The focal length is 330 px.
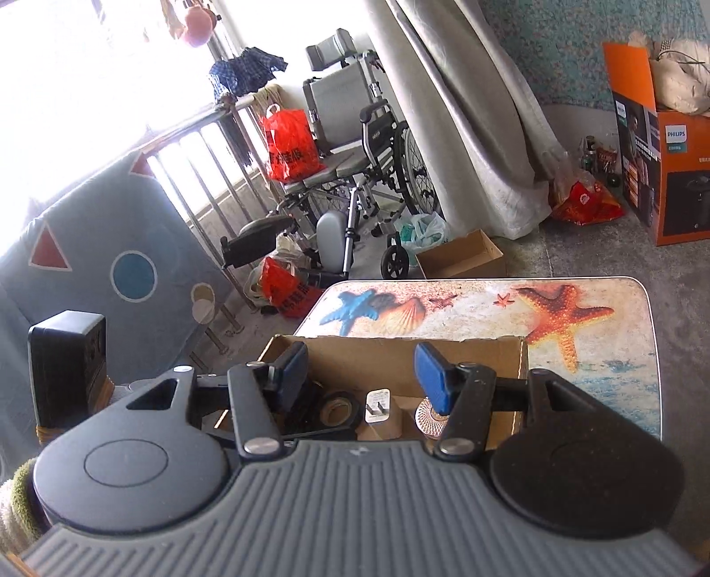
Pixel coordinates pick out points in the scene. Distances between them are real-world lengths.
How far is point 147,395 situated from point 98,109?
193.5 cm

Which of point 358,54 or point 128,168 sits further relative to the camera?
point 358,54

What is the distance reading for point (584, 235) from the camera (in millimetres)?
1151

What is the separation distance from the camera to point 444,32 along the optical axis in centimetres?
84.9

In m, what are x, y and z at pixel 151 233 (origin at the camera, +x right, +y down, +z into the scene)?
(-0.927, -0.162, 1.258)

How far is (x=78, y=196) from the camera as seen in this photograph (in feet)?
3.165

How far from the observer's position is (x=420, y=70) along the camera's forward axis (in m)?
1.000

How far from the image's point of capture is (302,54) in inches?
65.82

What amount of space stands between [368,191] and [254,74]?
2.564 ft

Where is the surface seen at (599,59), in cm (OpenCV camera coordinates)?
(121.3, -106.4, 107.5)

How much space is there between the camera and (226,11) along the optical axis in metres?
1.589

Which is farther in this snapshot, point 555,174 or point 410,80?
point 555,174

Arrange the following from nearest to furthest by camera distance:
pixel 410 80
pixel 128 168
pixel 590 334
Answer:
pixel 590 334 → pixel 410 80 → pixel 128 168

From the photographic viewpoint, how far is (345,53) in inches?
59.94

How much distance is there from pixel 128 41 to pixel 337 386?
83.67 inches

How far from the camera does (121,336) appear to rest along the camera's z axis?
3.607 ft

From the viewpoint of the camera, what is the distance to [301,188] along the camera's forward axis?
1455mm

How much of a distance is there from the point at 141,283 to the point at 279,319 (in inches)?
27.24

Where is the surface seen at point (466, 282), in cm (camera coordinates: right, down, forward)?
(18.2, 2.2, 54.8)

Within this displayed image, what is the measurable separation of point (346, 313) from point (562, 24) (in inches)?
67.53

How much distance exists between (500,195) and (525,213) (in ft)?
0.434

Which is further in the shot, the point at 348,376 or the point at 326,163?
the point at 326,163

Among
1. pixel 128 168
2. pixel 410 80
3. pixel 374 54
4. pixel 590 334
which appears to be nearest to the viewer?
pixel 590 334
